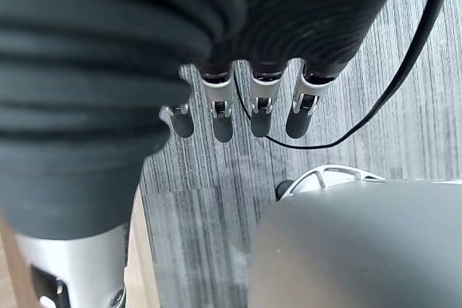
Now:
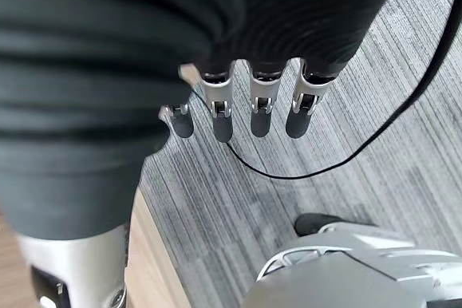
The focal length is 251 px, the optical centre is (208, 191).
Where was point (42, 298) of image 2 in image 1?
on the gripper
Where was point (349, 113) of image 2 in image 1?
[365, 96]
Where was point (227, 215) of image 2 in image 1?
[214, 159]
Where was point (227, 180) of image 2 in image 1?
hidden
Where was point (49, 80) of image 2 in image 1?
on the gripper
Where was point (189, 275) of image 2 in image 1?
[155, 208]
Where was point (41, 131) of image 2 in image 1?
on the gripper
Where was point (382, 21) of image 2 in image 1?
hidden
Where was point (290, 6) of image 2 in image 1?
on the gripper
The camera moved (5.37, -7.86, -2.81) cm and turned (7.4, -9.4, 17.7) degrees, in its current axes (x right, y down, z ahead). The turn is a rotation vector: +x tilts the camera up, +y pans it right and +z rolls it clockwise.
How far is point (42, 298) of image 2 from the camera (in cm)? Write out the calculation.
Match in image 1: it moves with the camera, so can't triangulate
Depth ~ 7.0 cm
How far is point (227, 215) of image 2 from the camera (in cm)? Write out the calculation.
Match in image 1: (214, 159)
Lens distortion: small
Without the rotation = (214, 159) rotated by (-7.4, 9.4, -17.7) degrees = (250, 184)
Disparity in y = 184 - 215 = -31 px
Pixels from centre = 184 - 191 = -7 px
Depth = (focal length * move down - pixels from centre * move ahead) / disparity = (251 * (-7.86) - (-7) * (-2.81)) / (-31) = (-1972.86 - 19.67) / (-31) = -1992.53 / (-31) = 64.3 cm
